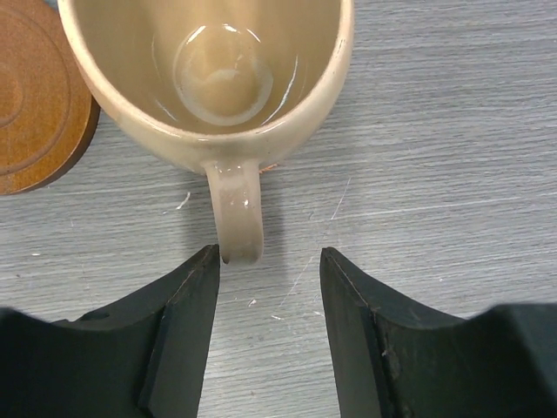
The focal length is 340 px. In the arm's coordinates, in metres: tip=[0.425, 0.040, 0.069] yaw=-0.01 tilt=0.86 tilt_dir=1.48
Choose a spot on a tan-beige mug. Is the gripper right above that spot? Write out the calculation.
Tan-beige mug: at (221, 84)
Spot straight below the gripper: (261, 241)
Gap right in the picture ≈ -0.023 m
Gap up in the picture ≈ 0.086 m
Picture right, in the arm's axes = (cos(yaw), sin(yaw)) = (cos(-0.01), sin(-0.01)) = (1.000, -0.010)
Picture up, in the arm's axes = (-sin(yaw), cos(yaw)) = (0.010, 1.000)
Move = gap right × picture right + gap up × picture up = -0.023 × (1.000, -0.010) + 0.086 × (0.010, 1.000) = (-0.022, 0.086) m
New position = tip + move = (0.425, 0.040) + (-0.022, 0.086) = (0.403, 0.126) m
Distance to move = √((-0.022)² + 0.086²) = 0.089 m
Lined up (within 0.02 m)? 0.089 ≥ 0.02, so no
